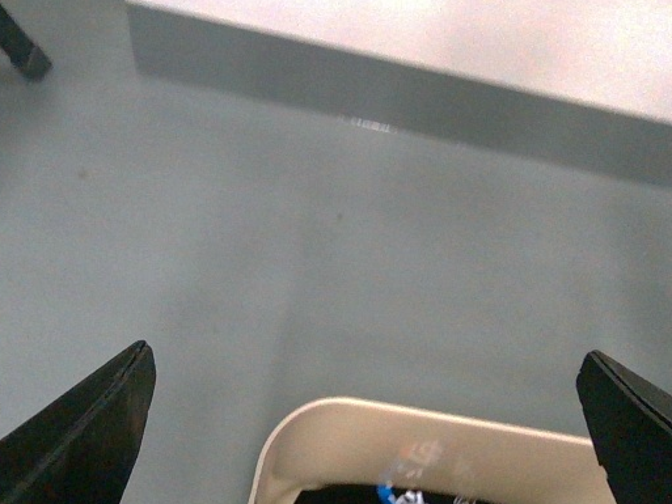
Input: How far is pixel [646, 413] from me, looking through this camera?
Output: 0.082 meters
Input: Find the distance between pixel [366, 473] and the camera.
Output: 0.414 meters
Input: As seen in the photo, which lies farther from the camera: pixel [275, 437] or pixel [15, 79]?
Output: pixel [15, 79]
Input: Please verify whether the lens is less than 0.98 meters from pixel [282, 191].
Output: yes
